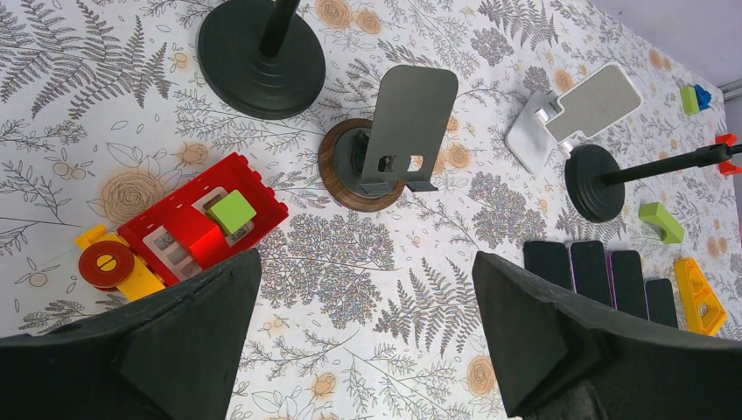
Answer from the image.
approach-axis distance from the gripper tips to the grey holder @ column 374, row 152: 143 millimeters
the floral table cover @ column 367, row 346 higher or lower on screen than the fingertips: lower
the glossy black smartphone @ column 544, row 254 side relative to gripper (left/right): right
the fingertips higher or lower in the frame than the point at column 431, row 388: higher
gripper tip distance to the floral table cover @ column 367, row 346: 219 millimeters
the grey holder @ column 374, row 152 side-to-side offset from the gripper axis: right 4 millimeters
